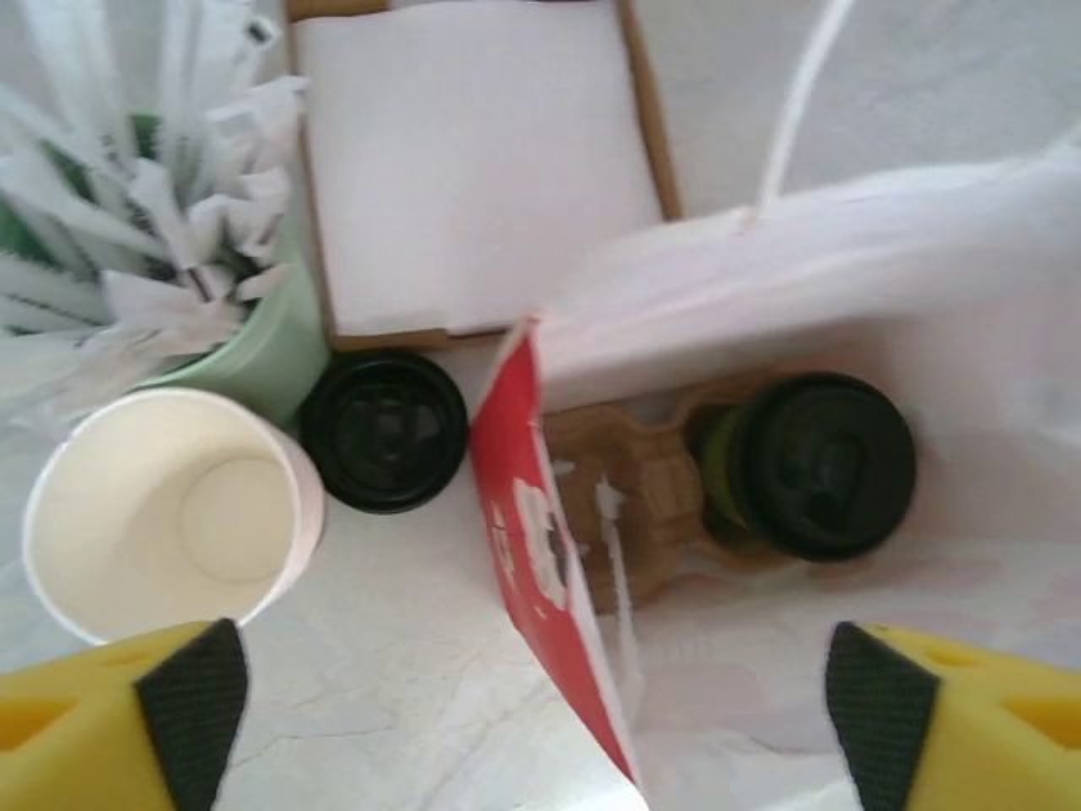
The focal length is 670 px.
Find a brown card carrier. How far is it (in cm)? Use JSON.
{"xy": [635, 490], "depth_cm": 36.6}
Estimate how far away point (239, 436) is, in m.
0.282
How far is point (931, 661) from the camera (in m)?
0.078
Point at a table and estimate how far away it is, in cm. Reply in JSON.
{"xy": [389, 674], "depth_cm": 37.0}
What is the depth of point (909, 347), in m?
0.307
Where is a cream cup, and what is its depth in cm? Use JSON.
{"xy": [168, 507], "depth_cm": 30.3}
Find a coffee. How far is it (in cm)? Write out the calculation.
Pixel: (823, 463)
Edge pixels: (741, 407), (899, 522)
Apparent size = sqrt((899 - 741)^2 + (522 - 407)^2) = 195 px
Real size: about 8.5 cm
Depth = focal length * real size / apparent size = 670 * 8.5 / 195 = 29.2 cm
